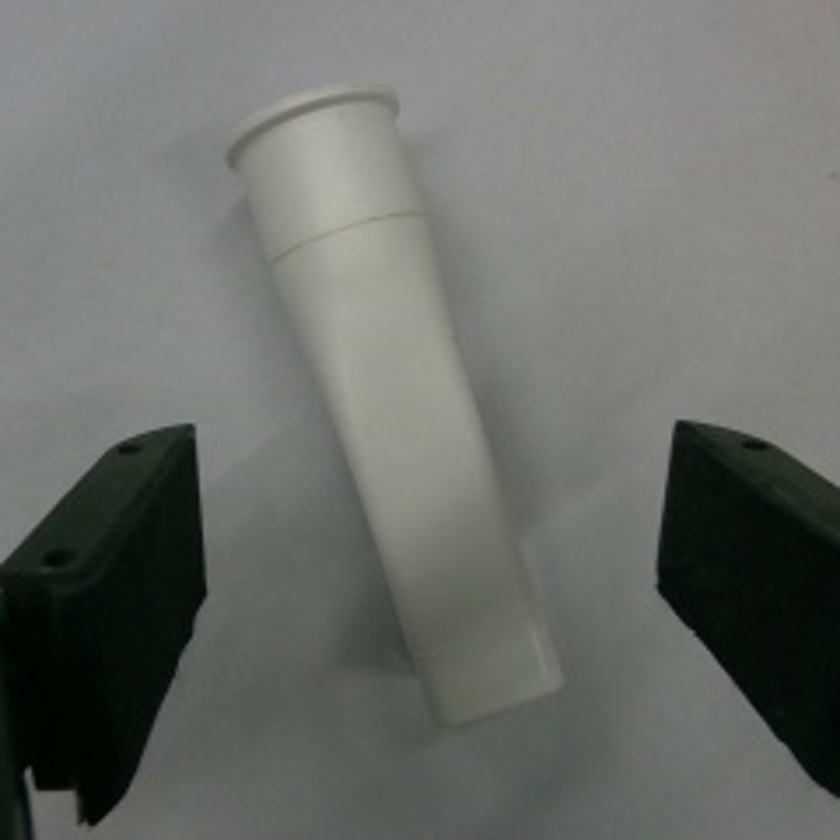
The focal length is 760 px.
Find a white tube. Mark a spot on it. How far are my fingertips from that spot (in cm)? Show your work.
Where the fingertips would meet: pixel (439, 470), depth ≈ 11.4 cm
White tube: pixel (316, 148), depth ≈ 10.4 cm
Forward = object depth - fingertip depth = 10.4 - 11.4 = -1.0 cm
Right of the fingertips ≈ -1.7 cm
Down from the fingertips ≈ -4.4 cm
Straight-line distance = √(forward² + right² + down²) = √((-1.0)² + (-1.7)² + (-4.4)²) = 4.8 cm
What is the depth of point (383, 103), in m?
0.108
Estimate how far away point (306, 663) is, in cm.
12.8
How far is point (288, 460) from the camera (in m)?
0.128
